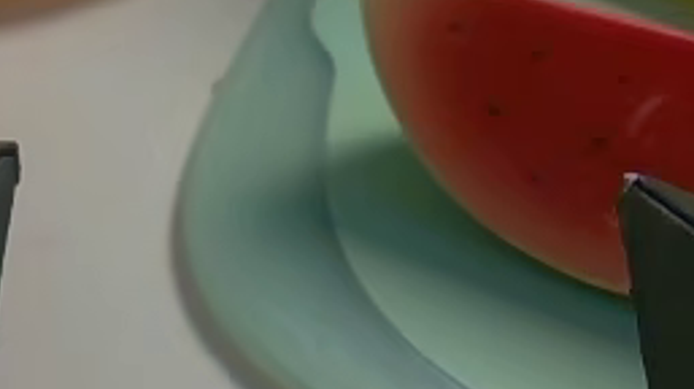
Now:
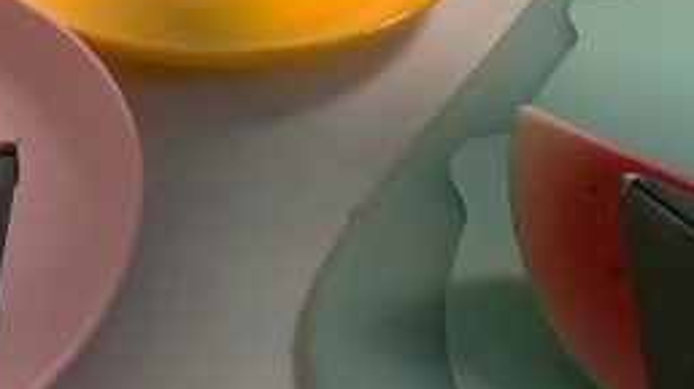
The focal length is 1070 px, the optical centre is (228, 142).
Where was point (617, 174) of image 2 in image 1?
[483, 9]
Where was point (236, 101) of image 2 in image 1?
out of view
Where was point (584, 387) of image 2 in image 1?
[481, 234]
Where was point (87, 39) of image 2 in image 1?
out of view
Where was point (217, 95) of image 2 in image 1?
out of view
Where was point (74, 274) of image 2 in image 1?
out of view
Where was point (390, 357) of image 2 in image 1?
[274, 241]
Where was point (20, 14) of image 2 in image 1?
out of view
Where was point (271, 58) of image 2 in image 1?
out of view
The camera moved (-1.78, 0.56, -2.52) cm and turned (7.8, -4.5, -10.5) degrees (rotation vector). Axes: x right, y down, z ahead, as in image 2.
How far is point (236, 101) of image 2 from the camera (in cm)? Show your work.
Match in image 1: out of view, so can't triangulate
Depth ~ 33.4 cm
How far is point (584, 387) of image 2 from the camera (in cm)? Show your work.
Match in image 1: (481, 234)
Lens distortion: small
Without the rotation = (481, 234) rotated by (-7.8, 4.5, 10.5) degrees = (543, 441)
Parallax in y = 441 - 387 = 54 px
Pixels from centre = 441 - 142 = 299 px
Depth = (focal length * move down - pixels from centre * move ahead) / parallax = (1070 * 0.56 - 299 * (-2.52)) / 54 = (599.2 - (-753.48)) / 54 = 1352.68 / 54 = 25.0 cm
